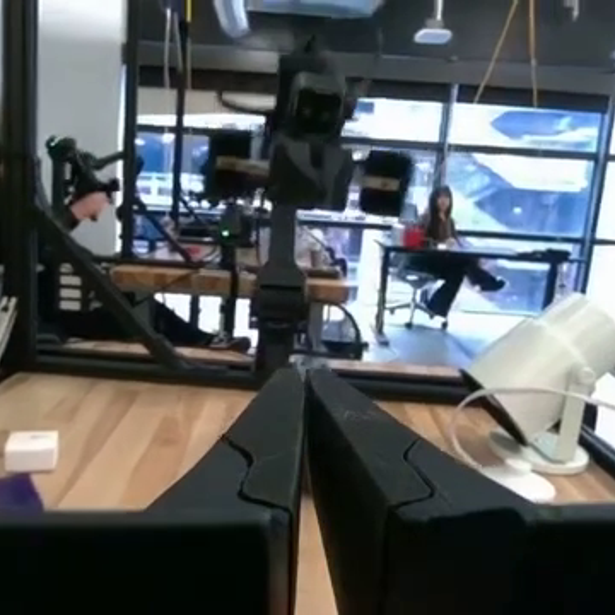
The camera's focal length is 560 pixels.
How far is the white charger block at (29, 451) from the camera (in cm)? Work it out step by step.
True size: about 4.7 cm
Opposite edges: (4, 451), (57, 451)
Size in pixels = 57 - 4 = 53 px
Distance from the camera = focal length * true size / size in pixels = 560 * 4.7 / 53 = 49.7 cm
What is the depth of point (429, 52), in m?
3.889
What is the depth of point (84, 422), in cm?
63.2
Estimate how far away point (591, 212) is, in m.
4.029
